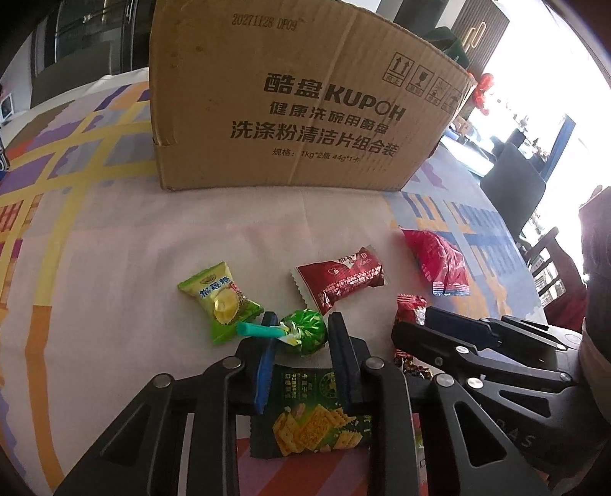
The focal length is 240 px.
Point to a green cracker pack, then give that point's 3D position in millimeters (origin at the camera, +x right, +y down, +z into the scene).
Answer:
[308,420], at (2, 83, 91)

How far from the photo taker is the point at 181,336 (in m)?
0.106

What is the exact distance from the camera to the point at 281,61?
0.323 feet

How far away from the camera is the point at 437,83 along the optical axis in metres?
0.120

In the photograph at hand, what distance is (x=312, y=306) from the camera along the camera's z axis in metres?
0.132

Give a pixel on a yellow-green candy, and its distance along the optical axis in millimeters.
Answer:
(219,298), 110 millimeters

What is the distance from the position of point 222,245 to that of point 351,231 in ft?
0.321

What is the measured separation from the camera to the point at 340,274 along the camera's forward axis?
0.441ft

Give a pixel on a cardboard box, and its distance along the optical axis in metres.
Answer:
[290, 103], 0.124 metres

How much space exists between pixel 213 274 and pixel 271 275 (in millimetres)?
36

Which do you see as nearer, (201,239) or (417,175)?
(201,239)

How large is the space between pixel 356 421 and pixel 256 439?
0.171 feet

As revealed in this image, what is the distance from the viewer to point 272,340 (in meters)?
0.093

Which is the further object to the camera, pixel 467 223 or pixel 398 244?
pixel 467 223

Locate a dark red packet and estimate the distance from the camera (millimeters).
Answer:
[339, 283], 132 millimeters

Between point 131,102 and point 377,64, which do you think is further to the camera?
point 131,102

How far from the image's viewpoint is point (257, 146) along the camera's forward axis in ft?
0.484

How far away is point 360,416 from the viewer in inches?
3.80

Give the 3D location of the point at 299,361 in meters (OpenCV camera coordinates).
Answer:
(-0.003, 0.061, 0.116)

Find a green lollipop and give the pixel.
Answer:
[305, 332]

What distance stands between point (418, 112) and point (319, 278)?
0.480ft

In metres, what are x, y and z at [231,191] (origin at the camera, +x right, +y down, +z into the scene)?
(-0.057, -0.044, 0.173)
